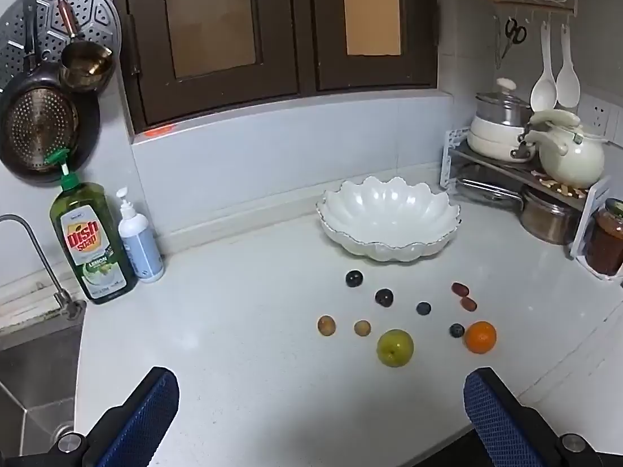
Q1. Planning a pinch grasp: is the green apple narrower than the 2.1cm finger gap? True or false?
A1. false

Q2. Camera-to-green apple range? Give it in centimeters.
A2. 42.5

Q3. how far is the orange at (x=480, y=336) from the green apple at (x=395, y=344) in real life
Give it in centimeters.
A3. 12.4

